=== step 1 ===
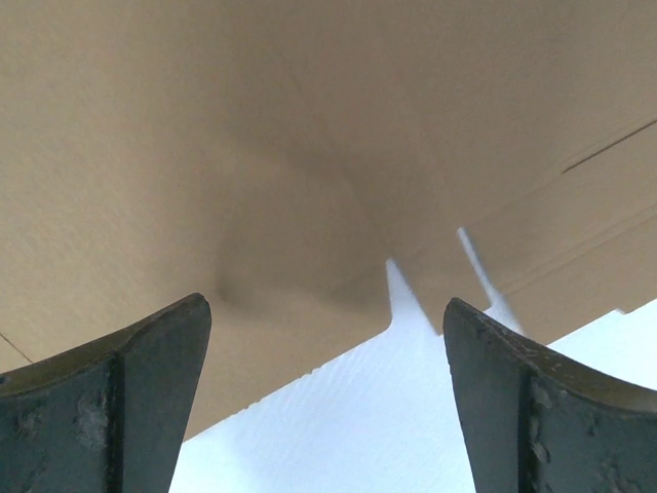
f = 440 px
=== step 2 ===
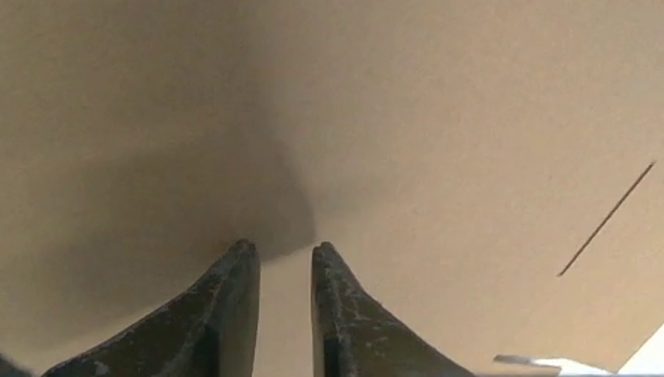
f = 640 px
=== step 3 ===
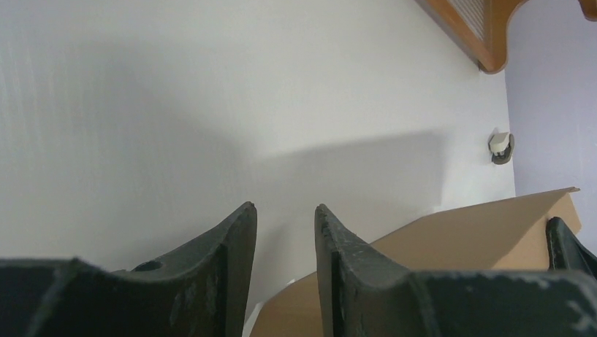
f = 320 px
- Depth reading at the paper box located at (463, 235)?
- Around 0.218m
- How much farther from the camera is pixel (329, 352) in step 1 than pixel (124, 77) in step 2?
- 0.060m
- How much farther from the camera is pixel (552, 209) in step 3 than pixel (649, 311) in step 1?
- 0.031m
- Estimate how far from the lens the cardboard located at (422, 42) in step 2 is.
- Around 0.142m
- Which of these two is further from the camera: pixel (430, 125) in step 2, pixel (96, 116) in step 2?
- Pixel (430, 125) in step 2
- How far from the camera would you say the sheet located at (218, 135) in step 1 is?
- Around 0.139m
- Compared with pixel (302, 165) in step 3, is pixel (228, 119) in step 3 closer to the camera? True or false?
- True
